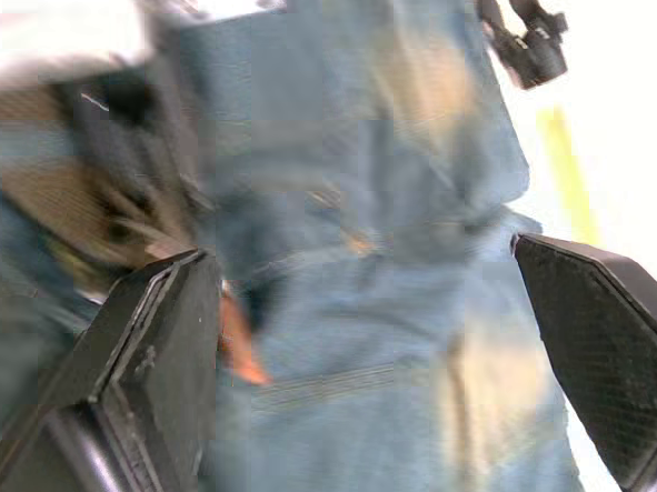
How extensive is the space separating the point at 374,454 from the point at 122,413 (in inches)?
7.56

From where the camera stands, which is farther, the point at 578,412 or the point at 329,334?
the point at 329,334

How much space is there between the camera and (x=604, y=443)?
0.072m

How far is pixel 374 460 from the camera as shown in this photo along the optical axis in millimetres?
223

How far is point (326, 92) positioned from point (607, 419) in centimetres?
20.5

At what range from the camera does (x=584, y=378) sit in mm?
78

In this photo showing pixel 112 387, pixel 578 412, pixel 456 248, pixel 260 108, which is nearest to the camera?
pixel 112 387

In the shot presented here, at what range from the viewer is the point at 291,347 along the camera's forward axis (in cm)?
19.8

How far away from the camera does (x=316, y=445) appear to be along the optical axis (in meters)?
0.200

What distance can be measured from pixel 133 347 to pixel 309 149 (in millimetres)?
172

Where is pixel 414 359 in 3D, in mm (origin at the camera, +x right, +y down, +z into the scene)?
(49, 65, 254)

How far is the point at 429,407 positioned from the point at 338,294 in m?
0.096

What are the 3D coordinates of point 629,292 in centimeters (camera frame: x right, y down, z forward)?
(4.6, 0.7, 6.8)

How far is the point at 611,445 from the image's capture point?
7.1cm

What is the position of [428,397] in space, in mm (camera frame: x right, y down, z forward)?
(59, 88, 258)

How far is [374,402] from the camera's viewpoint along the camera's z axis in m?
0.229

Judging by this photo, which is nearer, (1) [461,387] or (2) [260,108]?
(2) [260,108]

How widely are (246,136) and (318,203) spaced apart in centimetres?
4.7

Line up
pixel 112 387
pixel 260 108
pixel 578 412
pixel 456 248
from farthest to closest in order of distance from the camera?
pixel 456 248 > pixel 260 108 > pixel 578 412 > pixel 112 387

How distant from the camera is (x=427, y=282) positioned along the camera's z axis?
25.8 cm

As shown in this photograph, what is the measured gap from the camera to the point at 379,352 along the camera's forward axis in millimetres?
237

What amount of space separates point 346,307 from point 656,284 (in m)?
0.162

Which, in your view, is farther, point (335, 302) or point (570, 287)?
point (335, 302)
